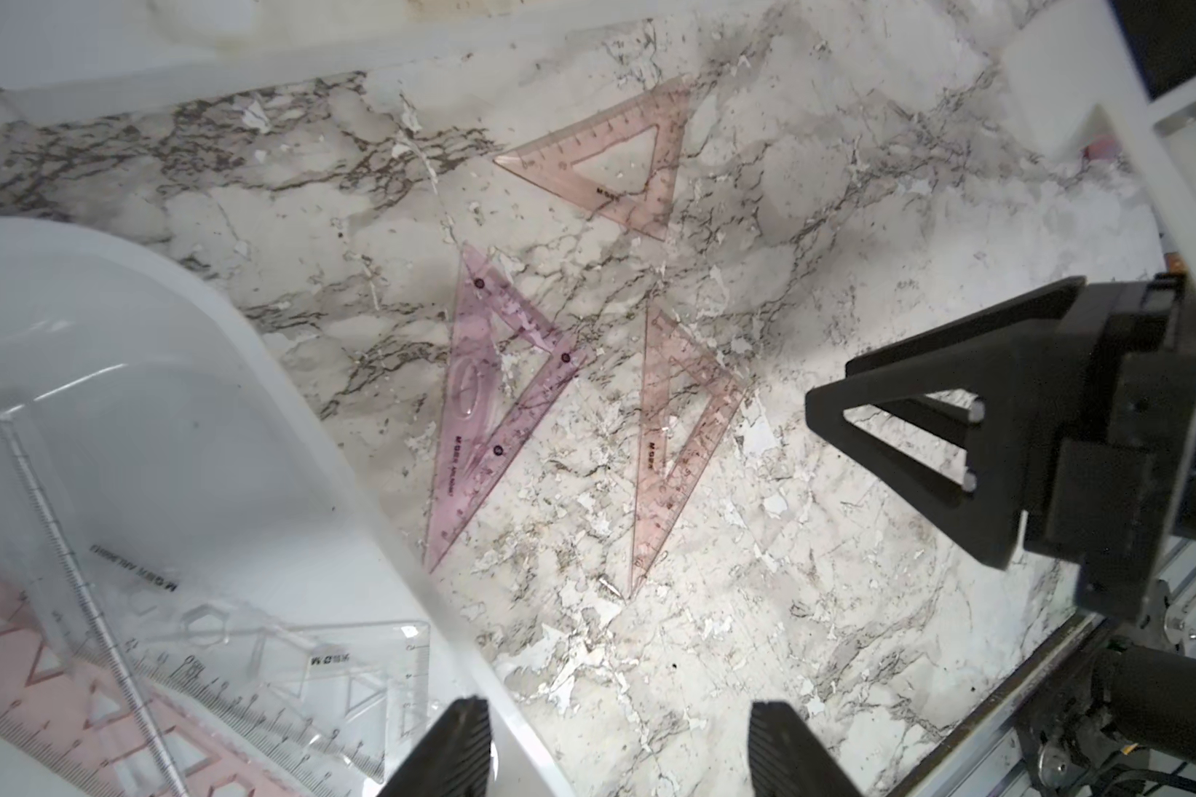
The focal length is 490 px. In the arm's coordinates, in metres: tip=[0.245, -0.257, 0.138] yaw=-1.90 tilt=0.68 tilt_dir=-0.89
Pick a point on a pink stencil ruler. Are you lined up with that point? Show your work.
Pink stencil ruler: at (65, 682)
Spot straight below the gripper: (501, 597)
Offset right in the picture ≈ -0.138 m
Offset up in the picture ≈ -0.013 m
Picture right, in the arm's axes = (cos(yaw), sin(yaw)) = (cos(-1.90), sin(-1.90)) = (-0.323, -0.946)
Picture up, in the arm's axes = (-sin(yaw), cos(yaw)) = (0.946, -0.323)
Move = offset right × picture right + offset up × picture up = -0.138 × (-0.323, -0.946) + (-0.013) × (0.946, -0.323) = (0.032, 0.135) m
Goal = tip + move = (0.245, -0.257) + (0.032, 0.135) = (0.277, -0.122) m
Distance to move = √(0.032² + 0.135²) = 0.139 m
Lined up (within 0.02 m)? 0.139 ≥ 0.02, so no
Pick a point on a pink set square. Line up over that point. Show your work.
Pink set square: at (609, 163)
Spot straight below the gripper: (501, 597)
Offset right in the picture ≈ 0.046 m
Offset up in the picture ≈ 0.192 m
Picture right, in the arm's axes = (cos(yaw), sin(yaw)) = (cos(-1.90), sin(-1.90)) = (-0.323, -0.946)
Picture up, in the arm's axes = (-sin(yaw), cos(yaw)) = (0.946, -0.323)
Move = offset right × picture right + offset up × picture up = 0.046 × (-0.323, -0.946) + 0.192 × (0.946, -0.323) = (0.167, -0.106) m
Goal = tip + move = (0.245, -0.257) + (0.167, -0.106) = (0.412, -0.363) m
Distance to move = √(0.167² + (-0.106)²) = 0.198 m
Lined up before moving (within 0.02 m)? 0.198 ≥ 0.02, so no
